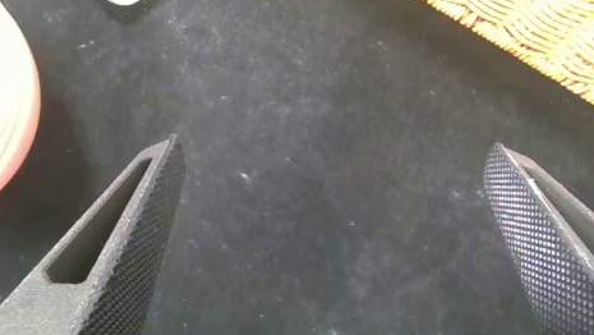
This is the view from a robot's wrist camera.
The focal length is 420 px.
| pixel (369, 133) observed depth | 22.8 cm |
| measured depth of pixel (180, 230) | 22.2 cm |
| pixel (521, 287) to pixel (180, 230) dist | 17.8 cm |
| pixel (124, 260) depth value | 8.5 cm |
